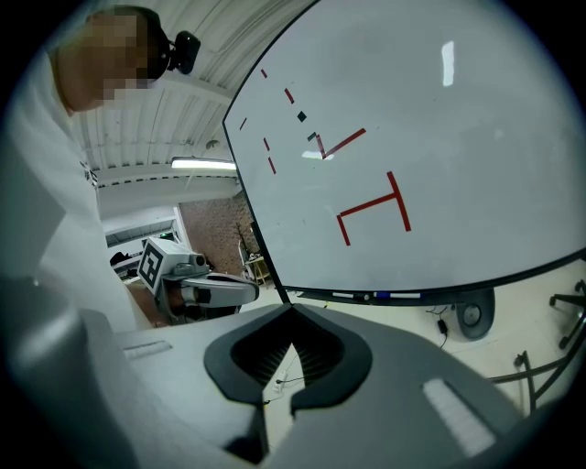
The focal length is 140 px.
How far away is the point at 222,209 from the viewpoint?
376.6 centimetres

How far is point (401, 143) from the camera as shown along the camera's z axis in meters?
0.19

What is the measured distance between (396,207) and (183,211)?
6743 mm

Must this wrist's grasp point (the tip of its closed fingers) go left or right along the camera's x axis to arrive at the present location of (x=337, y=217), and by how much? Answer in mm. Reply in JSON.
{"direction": "right", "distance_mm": 115}

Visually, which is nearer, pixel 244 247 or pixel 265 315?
pixel 265 315

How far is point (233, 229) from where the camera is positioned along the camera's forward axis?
3640 mm

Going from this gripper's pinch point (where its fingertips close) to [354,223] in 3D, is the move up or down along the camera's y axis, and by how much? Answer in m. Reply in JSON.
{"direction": "up", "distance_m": 0.077}

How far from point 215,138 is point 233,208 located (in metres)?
1.91

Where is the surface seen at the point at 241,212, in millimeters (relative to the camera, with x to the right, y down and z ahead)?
(-1318, -515, 3330)

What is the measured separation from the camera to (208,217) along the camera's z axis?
4218mm

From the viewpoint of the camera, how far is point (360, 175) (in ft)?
0.87

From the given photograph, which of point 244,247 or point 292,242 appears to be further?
point 244,247

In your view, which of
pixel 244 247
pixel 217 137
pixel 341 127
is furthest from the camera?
pixel 244 247

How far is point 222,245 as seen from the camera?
4.03 m

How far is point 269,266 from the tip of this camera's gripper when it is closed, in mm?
507

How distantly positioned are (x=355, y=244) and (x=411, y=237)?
0.13m

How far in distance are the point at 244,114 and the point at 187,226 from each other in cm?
608.3

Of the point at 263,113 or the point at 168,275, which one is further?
the point at 263,113

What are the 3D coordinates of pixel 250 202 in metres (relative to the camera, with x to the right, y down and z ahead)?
(-0.188, -0.133, 0.577)

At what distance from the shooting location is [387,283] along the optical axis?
285 mm

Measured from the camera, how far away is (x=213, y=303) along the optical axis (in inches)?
5.94

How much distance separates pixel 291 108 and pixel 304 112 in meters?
0.05

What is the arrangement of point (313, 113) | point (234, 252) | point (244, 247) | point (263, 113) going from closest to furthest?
point (313, 113) → point (263, 113) → point (244, 247) → point (234, 252)

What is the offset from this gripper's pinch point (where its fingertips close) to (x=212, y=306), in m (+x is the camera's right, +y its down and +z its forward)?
(-0.097, 0.041, 0.044)

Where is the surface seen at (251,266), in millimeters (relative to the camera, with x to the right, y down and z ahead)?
(-973, 750, 3055)

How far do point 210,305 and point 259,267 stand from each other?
287.3cm

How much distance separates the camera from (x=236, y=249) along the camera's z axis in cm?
373.9
